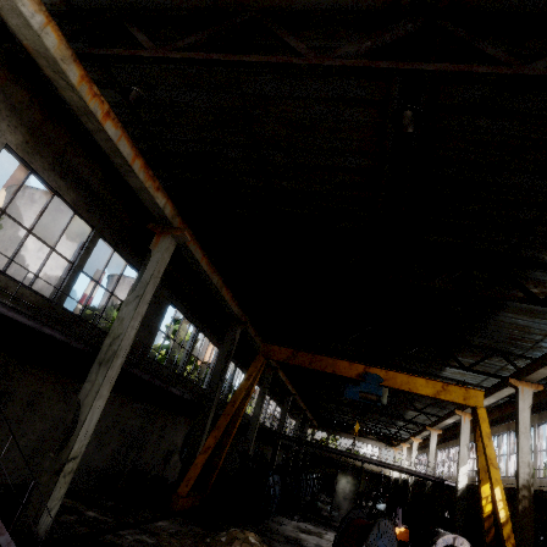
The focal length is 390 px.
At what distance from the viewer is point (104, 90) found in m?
9.71

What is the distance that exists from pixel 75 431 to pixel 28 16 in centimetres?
829

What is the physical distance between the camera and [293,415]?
57.2 m

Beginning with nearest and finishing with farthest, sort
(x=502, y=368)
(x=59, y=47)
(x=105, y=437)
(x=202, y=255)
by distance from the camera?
(x=59, y=47), (x=202, y=255), (x=105, y=437), (x=502, y=368)

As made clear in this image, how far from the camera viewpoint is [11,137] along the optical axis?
31.3ft

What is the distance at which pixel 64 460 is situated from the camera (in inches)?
356

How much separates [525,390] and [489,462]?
3428 millimetres

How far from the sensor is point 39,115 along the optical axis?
33.1ft

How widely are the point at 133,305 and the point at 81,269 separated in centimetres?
318

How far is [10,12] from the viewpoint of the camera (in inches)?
243

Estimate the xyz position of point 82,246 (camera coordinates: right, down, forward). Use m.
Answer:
(-5.92, -0.88, 12.43)

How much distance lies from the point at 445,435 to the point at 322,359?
103 ft

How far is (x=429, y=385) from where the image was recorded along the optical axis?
51.8 feet

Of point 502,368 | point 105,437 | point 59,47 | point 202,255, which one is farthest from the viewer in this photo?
point 502,368

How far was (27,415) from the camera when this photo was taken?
11.6m

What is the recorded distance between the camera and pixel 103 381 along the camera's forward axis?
9709mm

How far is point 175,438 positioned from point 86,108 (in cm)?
1792

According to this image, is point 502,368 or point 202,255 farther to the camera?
point 502,368

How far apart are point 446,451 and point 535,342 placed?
28648mm

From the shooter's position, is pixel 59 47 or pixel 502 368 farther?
pixel 502 368

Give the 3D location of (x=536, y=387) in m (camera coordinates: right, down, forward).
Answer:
(10.37, 4.47, 15.06)

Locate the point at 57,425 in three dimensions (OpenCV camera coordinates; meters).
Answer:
(-6.76, 4.77, 12.81)
